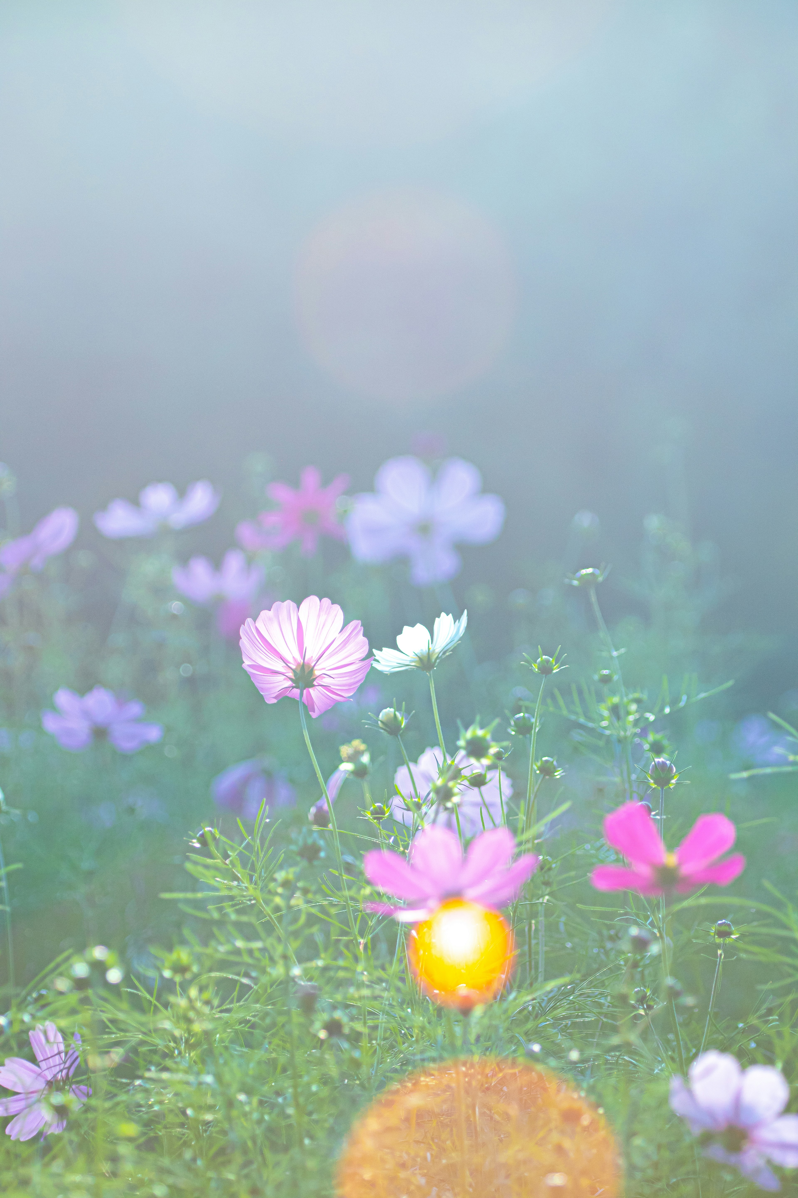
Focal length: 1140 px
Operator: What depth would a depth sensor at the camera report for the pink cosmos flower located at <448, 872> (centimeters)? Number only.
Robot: 49.4
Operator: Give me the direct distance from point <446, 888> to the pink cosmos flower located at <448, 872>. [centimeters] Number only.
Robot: 0.7
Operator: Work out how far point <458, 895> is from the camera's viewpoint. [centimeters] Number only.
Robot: 49.6
